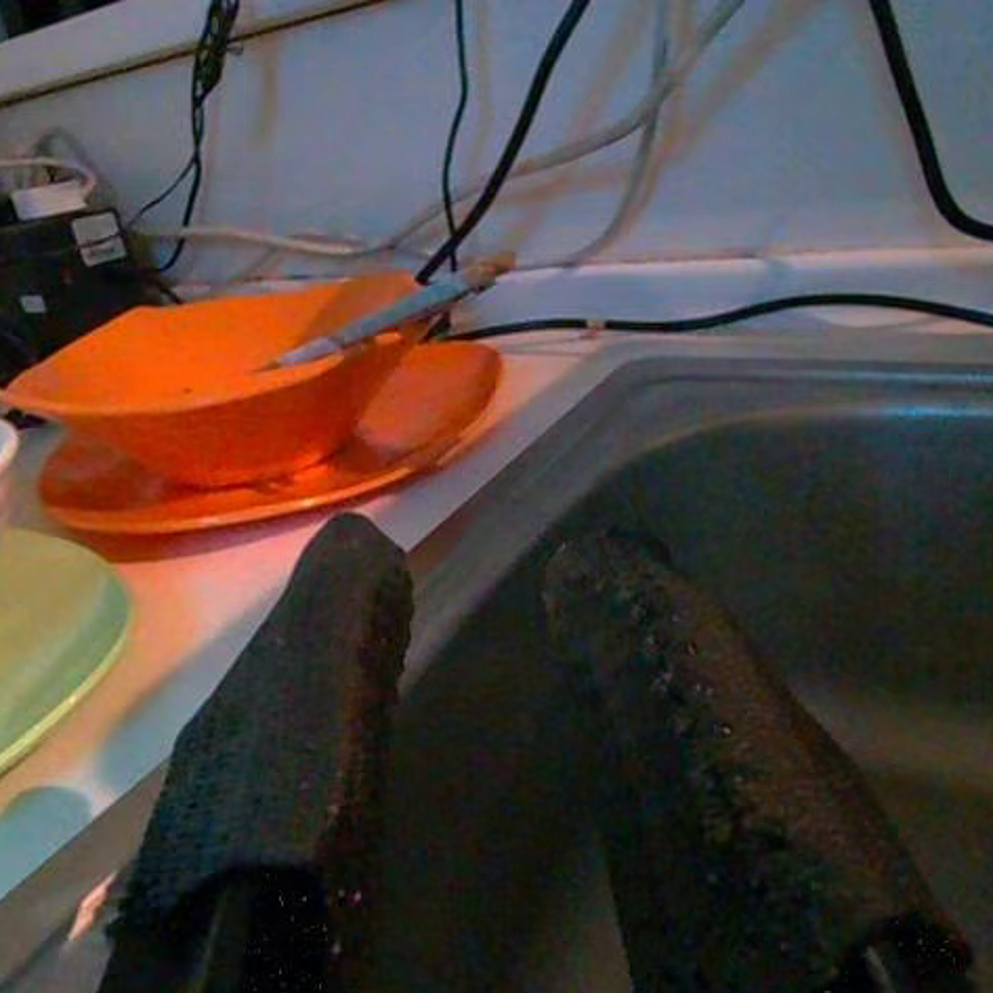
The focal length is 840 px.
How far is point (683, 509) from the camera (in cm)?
34.1
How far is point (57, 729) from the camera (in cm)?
22.4
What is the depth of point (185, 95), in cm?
57.8
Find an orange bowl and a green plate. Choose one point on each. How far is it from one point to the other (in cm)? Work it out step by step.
Orange bowl: pixel (229, 410), depth ≈ 29.6 cm
Green plate: pixel (47, 618), depth ≈ 26.5 cm
Difference across the image ≈ 8.6 cm
Depth difference = 29.6 - 26.5 = 3.1 cm
Total distance = √(difference across the image² + depth difference²) = √(8.6² + 3.1²) = 9.1 cm
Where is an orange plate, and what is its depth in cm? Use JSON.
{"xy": [95, 488], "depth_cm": 36.3}
